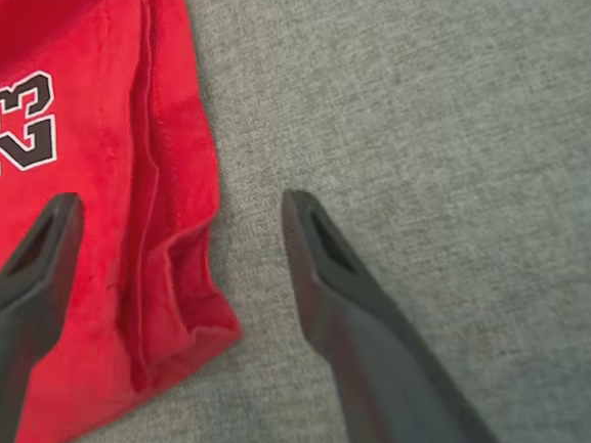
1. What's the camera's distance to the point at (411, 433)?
6.8 cm
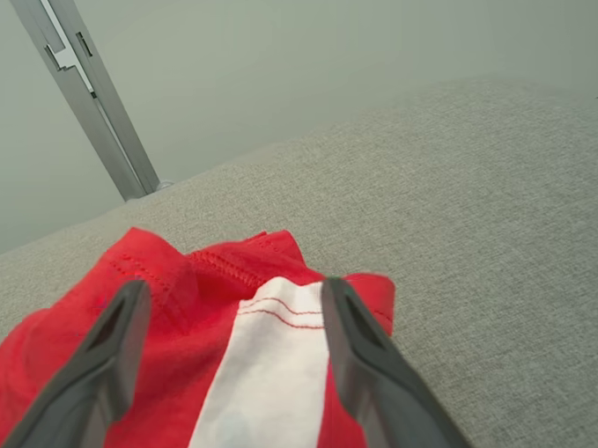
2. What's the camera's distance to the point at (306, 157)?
38.2 cm
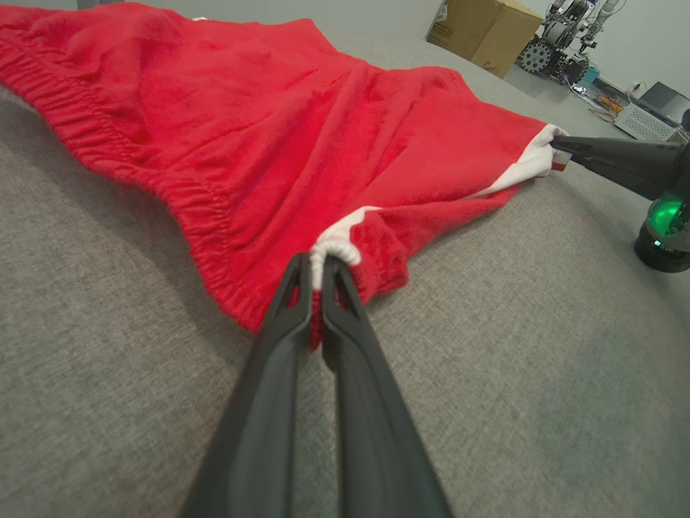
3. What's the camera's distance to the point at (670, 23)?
235.5 cm
